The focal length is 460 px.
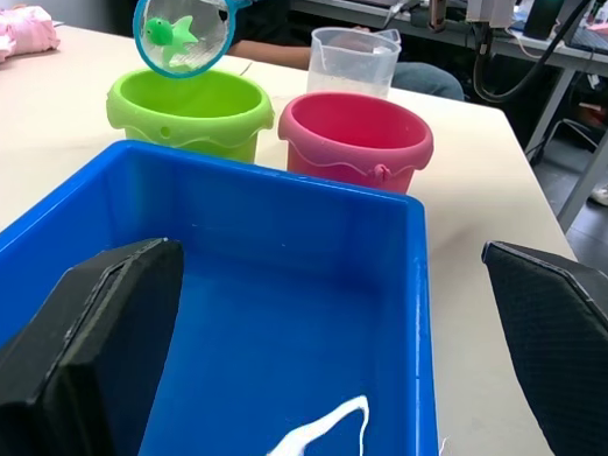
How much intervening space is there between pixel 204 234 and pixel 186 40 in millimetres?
155

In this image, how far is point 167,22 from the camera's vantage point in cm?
34.9

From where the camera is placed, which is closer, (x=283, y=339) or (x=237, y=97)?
(x=283, y=339)

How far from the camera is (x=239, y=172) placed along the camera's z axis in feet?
0.989

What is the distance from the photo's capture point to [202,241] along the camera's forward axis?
33.5cm

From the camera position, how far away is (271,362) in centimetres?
26.1

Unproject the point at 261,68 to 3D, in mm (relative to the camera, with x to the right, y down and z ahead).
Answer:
(-70, -260, 751)

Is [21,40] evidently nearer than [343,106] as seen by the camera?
No

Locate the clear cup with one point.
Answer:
(353,60)

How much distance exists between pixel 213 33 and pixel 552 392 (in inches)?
14.09

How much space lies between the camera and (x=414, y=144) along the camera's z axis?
1.332 ft

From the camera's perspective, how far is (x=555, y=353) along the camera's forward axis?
0.073 meters

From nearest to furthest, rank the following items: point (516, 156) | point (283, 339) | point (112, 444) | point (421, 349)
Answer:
point (112, 444)
point (421, 349)
point (283, 339)
point (516, 156)

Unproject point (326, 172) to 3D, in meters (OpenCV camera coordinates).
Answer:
(0.016, -0.041, 0.339)

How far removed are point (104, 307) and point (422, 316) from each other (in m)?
0.175

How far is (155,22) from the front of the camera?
1.125 feet

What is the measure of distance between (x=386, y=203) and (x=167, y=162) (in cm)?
14.9

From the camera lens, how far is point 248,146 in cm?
35.5
